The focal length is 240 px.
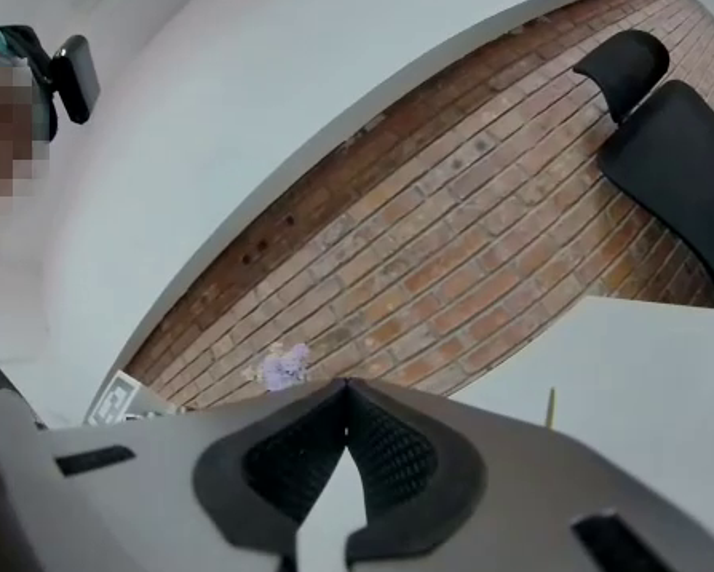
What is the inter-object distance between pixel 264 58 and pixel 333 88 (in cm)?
32.5

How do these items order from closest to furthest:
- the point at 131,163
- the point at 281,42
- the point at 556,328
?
1. the point at 556,328
2. the point at 281,42
3. the point at 131,163

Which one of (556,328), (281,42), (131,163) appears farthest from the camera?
(131,163)

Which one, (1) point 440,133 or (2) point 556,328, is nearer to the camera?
(2) point 556,328

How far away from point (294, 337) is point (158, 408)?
1.688 ft

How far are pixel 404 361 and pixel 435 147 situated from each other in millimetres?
570

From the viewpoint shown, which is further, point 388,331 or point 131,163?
point 131,163

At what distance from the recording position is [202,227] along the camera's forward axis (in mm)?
607

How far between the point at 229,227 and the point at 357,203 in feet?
1.219

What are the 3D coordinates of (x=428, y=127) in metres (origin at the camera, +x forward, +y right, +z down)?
(0.570, 0.203, -0.433)

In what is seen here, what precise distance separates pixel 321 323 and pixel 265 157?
0.472 meters

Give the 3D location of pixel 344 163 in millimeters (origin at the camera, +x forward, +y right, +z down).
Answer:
(637, -35, -349)

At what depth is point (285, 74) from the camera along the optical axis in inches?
20.42

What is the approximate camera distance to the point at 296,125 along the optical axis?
515mm

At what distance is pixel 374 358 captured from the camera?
0.633 meters

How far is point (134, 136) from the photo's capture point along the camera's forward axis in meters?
0.739

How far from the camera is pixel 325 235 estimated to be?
660mm

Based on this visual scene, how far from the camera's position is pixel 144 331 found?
2.606 ft

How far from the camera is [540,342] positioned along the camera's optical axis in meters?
0.484

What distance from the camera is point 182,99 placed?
64.1 centimetres

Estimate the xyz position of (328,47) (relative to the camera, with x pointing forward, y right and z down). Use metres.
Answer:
(0.483, -0.073, -0.657)

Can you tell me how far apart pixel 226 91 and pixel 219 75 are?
11.7 centimetres

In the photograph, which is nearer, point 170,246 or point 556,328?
point 556,328
